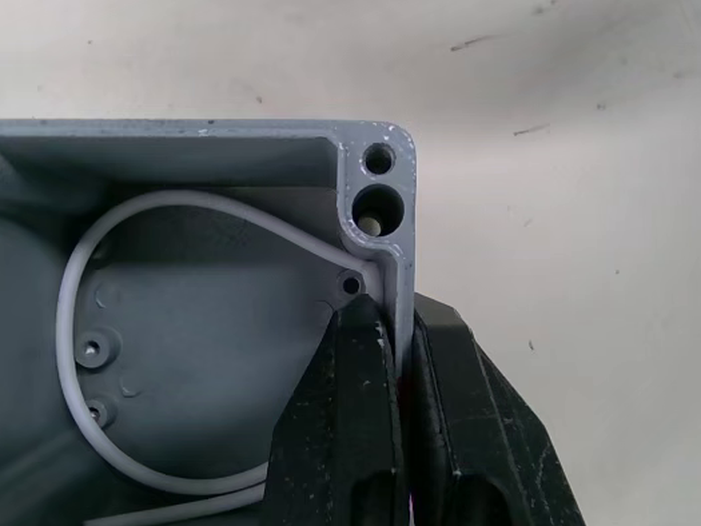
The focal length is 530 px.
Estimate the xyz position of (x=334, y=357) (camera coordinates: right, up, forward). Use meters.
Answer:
(-0.002, -0.013, 0.075)

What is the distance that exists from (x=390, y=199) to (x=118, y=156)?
0.146 ft

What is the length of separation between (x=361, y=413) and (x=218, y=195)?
5.7cm

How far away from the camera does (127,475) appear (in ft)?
0.340

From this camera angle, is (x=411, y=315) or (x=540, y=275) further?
(x=540, y=275)

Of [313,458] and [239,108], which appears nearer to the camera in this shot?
[313,458]

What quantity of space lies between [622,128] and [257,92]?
0.084 meters

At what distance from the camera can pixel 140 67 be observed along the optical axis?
0.388 feet

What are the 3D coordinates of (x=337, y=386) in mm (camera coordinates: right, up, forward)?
(-2, -16, 68)

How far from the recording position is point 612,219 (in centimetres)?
12.0

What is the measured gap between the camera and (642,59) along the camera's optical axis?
123mm

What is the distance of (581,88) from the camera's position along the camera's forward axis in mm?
122

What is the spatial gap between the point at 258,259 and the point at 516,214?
0.190 ft

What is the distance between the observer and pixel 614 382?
0.118 meters

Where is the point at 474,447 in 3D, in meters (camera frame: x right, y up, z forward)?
(0.014, -0.021, 0.061)

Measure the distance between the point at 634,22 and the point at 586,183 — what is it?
4.0cm

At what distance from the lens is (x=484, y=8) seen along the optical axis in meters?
0.122

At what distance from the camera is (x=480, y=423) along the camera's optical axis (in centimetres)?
6.4

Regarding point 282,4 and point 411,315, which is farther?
point 282,4

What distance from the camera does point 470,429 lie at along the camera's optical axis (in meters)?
0.063

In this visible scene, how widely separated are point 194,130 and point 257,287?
0.138ft
